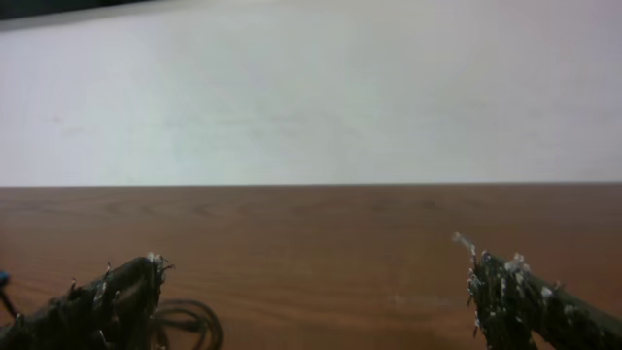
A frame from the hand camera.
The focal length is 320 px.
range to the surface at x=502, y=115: 531 mm.
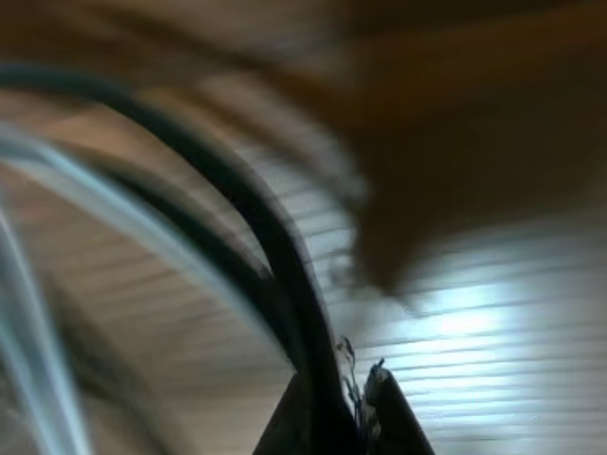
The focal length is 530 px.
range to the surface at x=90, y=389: 149 mm.
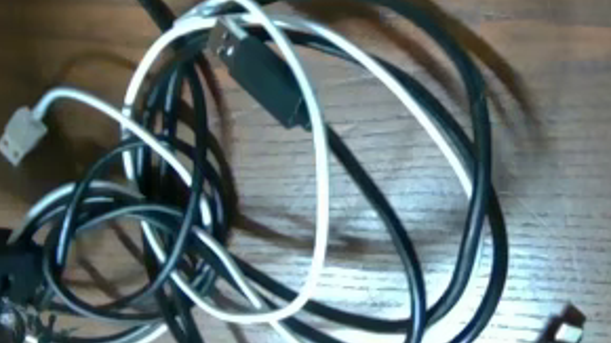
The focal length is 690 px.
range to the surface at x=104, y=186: 265 mm.
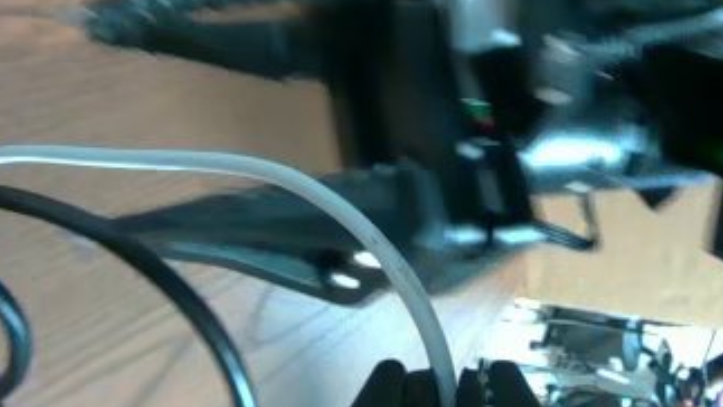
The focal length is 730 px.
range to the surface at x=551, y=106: 195 mm.
